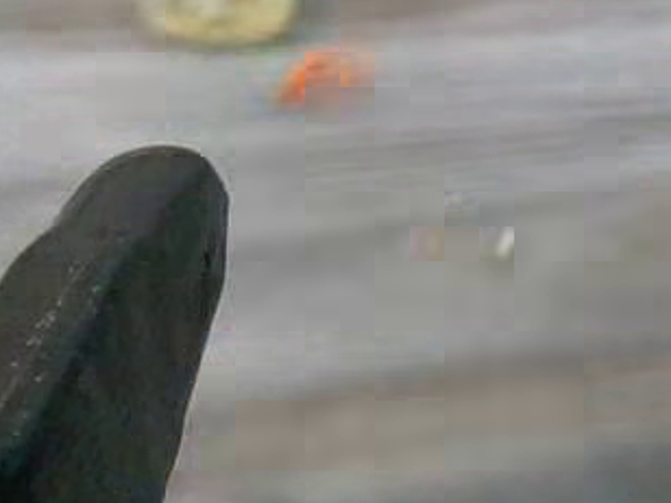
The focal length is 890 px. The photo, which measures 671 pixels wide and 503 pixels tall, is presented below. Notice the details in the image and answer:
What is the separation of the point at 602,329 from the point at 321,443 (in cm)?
6.2

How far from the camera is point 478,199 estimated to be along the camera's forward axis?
0.688 feet

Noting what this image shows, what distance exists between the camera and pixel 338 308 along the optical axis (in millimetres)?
179

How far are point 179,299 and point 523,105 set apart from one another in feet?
0.59

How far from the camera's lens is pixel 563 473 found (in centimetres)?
14.9

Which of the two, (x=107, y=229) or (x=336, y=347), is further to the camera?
(x=336, y=347)

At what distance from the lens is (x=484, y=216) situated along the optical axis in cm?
20.5

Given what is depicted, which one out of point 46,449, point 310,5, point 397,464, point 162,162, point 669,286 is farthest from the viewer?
point 310,5

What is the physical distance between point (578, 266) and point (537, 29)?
0.13 metres

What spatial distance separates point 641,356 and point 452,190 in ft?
0.21

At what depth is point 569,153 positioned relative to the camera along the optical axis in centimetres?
22.9

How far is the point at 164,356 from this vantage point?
84 millimetres

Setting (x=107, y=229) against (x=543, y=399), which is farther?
(x=543, y=399)

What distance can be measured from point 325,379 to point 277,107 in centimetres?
10.0

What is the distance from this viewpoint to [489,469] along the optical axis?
15.0cm

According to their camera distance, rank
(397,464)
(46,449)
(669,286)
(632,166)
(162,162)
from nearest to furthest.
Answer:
(46,449)
(162,162)
(397,464)
(669,286)
(632,166)

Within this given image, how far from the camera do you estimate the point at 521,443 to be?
6.04 inches

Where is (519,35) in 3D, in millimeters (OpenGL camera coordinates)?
(61, 72, -288)

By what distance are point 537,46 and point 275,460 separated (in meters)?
0.18

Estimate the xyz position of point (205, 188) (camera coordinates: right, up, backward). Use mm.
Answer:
(-13, 7, -96)

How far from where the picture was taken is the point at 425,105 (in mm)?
247

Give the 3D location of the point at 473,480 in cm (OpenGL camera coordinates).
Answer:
(2.3, -3.7, -14.8)

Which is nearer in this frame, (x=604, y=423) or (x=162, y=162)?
(x=162, y=162)
